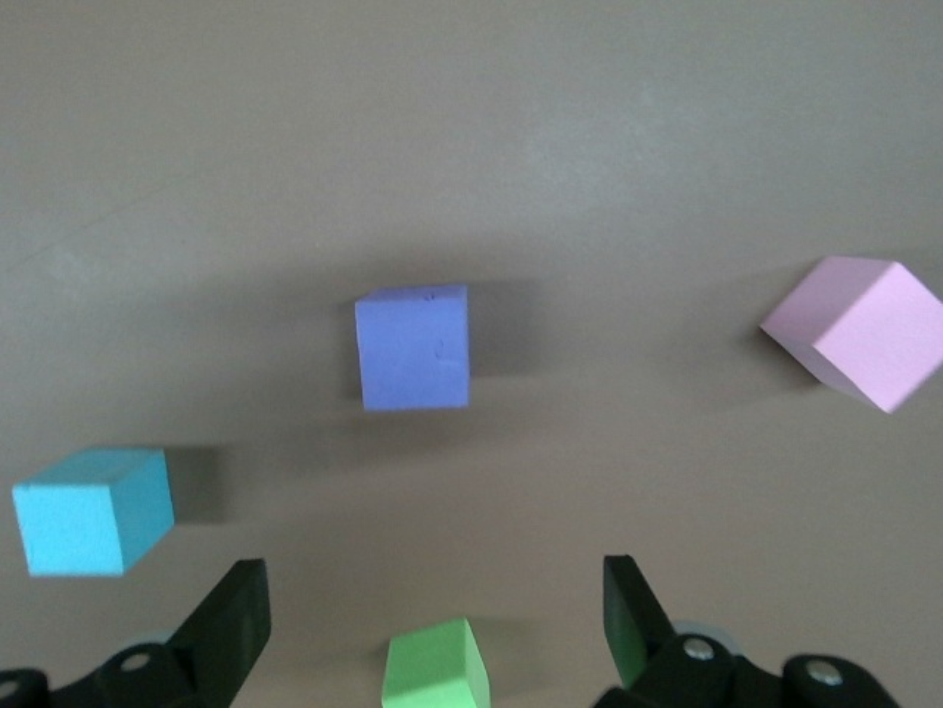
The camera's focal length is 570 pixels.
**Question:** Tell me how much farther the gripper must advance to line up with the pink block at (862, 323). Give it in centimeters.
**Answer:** Approx. 14.4 centimeters

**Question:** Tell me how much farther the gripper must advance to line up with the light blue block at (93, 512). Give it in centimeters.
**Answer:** Approx. 17.0 centimeters

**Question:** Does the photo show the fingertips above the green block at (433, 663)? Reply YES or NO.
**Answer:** YES

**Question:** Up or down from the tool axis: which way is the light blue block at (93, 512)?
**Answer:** Down

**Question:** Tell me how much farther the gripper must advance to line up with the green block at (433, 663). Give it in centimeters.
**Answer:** Approx. 20.6 centimeters

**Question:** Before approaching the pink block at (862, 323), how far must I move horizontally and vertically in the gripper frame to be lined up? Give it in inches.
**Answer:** Right 8.6 inches, up 2.4 inches

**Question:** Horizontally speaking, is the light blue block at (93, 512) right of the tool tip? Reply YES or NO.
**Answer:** NO

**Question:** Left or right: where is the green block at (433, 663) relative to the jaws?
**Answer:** Left

